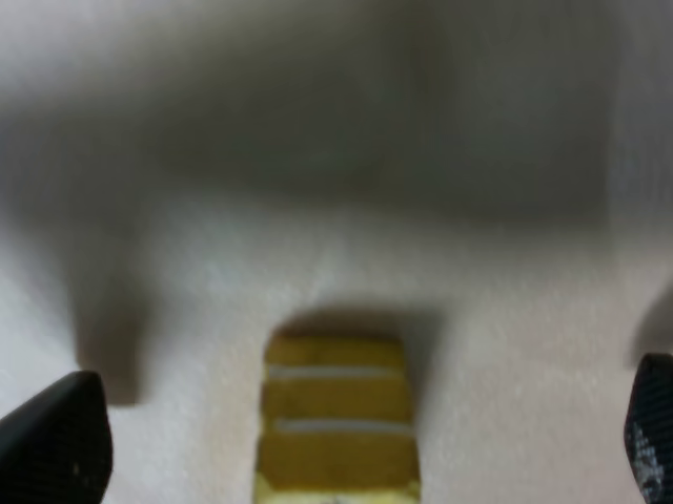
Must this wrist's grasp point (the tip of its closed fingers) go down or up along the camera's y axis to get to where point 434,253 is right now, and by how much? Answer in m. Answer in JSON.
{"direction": "up", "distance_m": 0.030}

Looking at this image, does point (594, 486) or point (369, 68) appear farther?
point (594, 486)

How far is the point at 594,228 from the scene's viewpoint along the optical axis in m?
0.10

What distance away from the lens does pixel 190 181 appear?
94 mm

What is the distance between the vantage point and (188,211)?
0.319 feet

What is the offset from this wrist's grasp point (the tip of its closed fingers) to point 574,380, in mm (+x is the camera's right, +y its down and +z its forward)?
(45, -4, 9)

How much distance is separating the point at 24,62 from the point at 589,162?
0.257 ft

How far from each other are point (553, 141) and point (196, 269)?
59 mm

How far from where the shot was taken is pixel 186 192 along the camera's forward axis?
0.10 m

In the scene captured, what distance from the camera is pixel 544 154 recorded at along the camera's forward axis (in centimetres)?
9.4

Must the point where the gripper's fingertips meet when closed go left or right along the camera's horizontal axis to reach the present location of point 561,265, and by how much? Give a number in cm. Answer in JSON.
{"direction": "right", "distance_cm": 3.4}

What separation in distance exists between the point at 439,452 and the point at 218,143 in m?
0.10

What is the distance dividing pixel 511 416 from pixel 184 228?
8.4 cm

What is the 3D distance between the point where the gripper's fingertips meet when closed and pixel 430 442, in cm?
3.1

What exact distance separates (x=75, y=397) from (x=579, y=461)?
116mm

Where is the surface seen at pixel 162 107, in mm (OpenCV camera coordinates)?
(-24, -20, 85)

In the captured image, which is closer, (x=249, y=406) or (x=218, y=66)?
(x=218, y=66)

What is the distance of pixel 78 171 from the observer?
0.299ft

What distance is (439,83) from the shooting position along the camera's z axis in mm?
85

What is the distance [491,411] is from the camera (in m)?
0.14

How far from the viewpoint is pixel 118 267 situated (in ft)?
0.34

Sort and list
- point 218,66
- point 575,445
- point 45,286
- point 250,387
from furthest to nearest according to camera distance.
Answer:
1. point 575,445
2. point 250,387
3. point 45,286
4. point 218,66

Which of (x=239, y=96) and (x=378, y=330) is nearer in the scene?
(x=239, y=96)

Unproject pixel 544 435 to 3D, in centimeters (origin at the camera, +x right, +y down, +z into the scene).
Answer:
(4.6, 4.1, 14.7)

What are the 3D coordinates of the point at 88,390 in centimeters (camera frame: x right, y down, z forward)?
(-4.5, 2.4, 11.5)

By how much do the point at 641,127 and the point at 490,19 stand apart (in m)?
0.03

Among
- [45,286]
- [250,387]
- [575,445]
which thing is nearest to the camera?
[45,286]
